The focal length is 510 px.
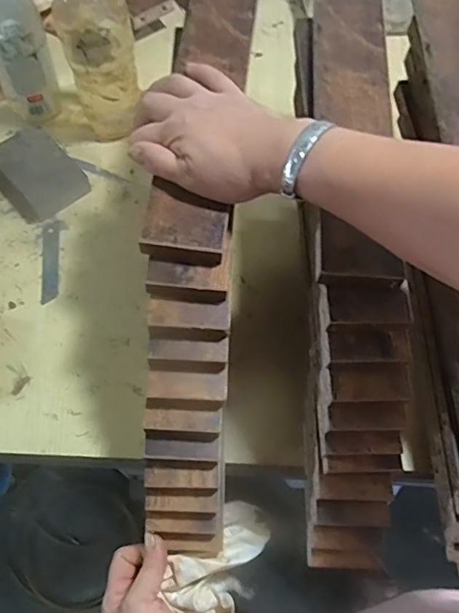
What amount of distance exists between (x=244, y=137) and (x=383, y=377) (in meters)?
0.20

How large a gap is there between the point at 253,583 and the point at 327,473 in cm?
91.3

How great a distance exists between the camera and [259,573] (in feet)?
3.80

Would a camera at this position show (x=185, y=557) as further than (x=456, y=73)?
No

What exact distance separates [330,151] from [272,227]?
25.8cm

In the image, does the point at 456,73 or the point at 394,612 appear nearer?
the point at 394,612

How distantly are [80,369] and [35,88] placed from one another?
0.33m

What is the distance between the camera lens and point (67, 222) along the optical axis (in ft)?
1.89

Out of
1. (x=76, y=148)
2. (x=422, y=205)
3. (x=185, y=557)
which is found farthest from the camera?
(x=76, y=148)

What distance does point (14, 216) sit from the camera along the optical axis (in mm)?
575

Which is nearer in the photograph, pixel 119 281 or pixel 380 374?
pixel 380 374

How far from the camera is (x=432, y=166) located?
0.29 metres

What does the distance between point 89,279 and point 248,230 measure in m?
0.18

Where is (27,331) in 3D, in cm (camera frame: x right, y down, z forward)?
(-20.7, 2.8, 51.4)

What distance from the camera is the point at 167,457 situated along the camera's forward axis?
39.4 centimetres

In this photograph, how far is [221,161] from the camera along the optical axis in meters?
0.36

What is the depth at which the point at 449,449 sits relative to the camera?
427 millimetres

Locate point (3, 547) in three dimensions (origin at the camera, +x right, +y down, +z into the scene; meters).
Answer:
(-0.566, 0.603, 1.183)

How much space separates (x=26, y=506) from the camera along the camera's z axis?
1.23 metres

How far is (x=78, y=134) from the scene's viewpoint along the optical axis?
2.065 feet

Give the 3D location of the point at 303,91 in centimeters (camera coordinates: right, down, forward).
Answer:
(6.4, -18.4, 47.3)

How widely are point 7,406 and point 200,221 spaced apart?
0.877 ft

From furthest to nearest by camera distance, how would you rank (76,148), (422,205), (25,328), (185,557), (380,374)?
1. (76,148)
2. (25,328)
3. (185,557)
4. (380,374)
5. (422,205)
